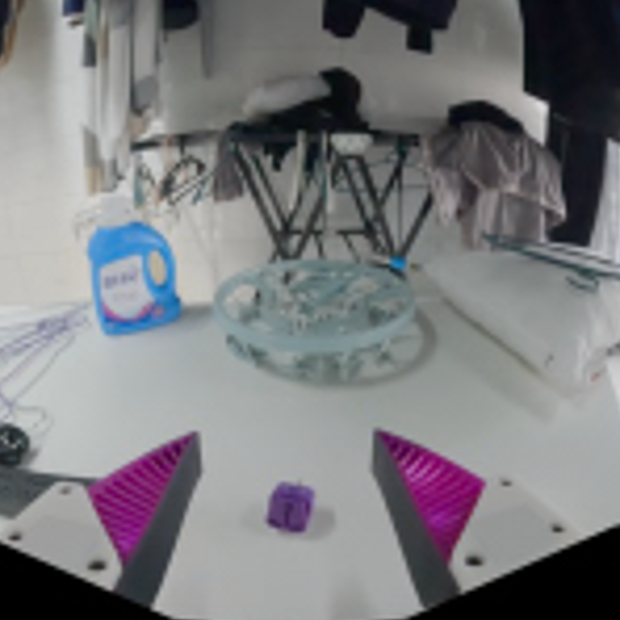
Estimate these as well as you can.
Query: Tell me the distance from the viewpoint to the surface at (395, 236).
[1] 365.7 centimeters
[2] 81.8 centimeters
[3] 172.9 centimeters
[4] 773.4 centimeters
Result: 3
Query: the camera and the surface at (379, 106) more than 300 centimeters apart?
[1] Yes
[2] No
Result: 2
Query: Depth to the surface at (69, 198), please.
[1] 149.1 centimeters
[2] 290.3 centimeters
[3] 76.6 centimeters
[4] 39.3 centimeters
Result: 1
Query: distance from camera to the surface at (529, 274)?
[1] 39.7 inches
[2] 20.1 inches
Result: 2
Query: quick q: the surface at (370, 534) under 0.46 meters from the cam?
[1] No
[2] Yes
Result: 2
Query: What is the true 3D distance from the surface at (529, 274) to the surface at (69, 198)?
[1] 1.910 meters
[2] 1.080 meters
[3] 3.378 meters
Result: 1
